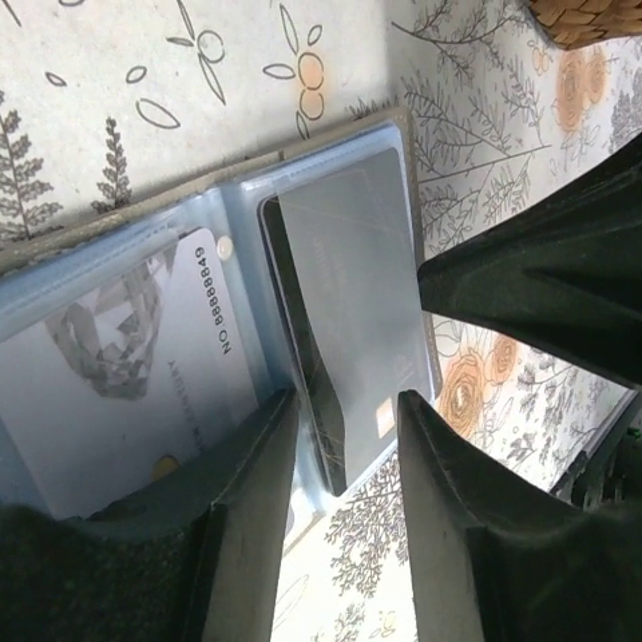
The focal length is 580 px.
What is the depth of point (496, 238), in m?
0.17
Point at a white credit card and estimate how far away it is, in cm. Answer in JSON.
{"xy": [118, 384], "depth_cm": 10.5}
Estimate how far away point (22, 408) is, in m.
0.09
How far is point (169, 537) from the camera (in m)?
0.05
